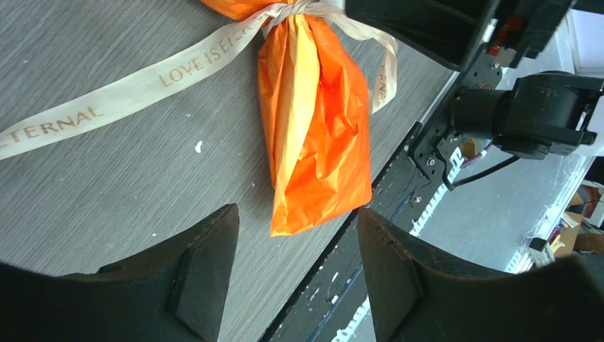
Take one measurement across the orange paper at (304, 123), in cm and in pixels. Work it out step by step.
True span ≈ 9.1 cm
Opposite edges: (264, 127), (368, 118)
Span in pixels = √((368 − 264)² + (127 − 118)²) = 104 px
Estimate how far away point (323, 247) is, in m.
0.366
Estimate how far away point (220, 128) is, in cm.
26.6
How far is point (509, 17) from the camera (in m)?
0.129
